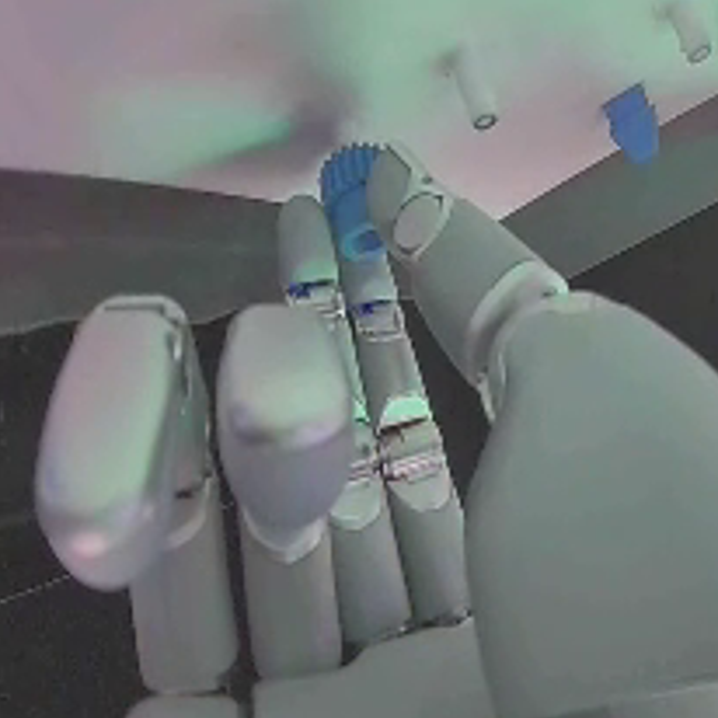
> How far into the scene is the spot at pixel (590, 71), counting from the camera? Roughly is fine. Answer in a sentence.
The camera is 0.14 meters from the spot at pixel (590, 71).
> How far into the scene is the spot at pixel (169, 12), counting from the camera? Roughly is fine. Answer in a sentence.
The camera is 0.08 meters from the spot at pixel (169, 12).
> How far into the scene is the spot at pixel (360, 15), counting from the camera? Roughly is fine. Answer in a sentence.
The camera is 0.10 meters from the spot at pixel (360, 15).
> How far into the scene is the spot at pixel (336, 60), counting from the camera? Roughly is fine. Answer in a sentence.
The camera is 0.11 meters from the spot at pixel (336, 60).
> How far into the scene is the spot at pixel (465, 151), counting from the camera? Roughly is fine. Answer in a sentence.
The camera is 0.18 meters from the spot at pixel (465, 151).
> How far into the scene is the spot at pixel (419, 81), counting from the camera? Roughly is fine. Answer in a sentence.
The camera is 0.13 meters from the spot at pixel (419, 81).
